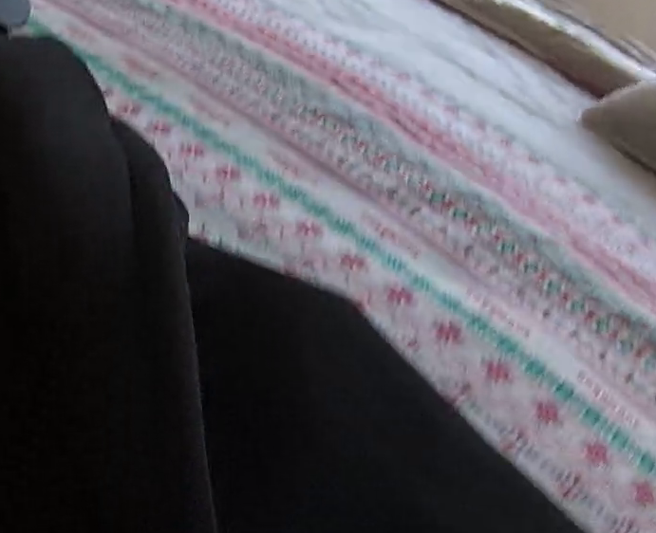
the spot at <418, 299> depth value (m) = 0.31
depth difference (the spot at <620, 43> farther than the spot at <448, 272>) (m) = 0.75
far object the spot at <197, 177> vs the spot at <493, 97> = spot at <493, 97>
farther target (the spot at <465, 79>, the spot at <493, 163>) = spot at <465, 79>
